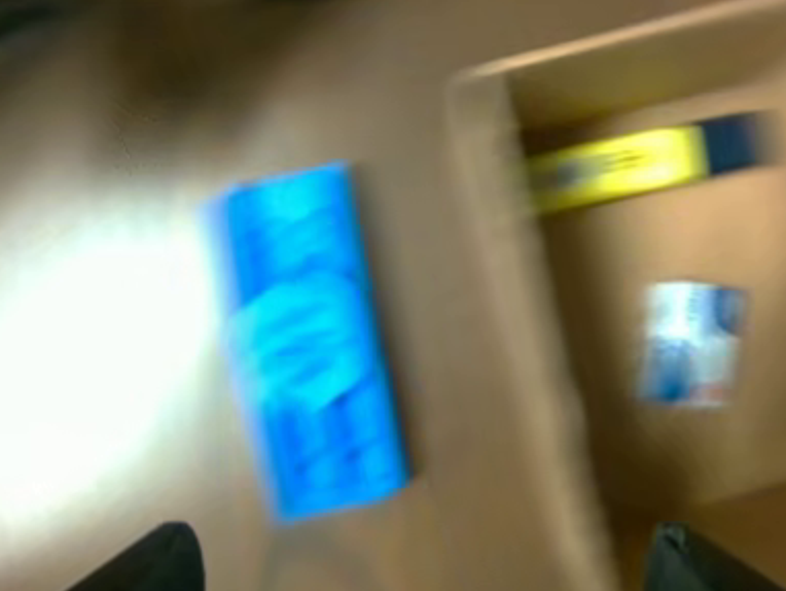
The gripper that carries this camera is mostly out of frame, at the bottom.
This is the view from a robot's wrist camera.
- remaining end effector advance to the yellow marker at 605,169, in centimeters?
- 21.6 cm
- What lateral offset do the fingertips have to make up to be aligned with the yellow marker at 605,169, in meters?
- right 0.078 m
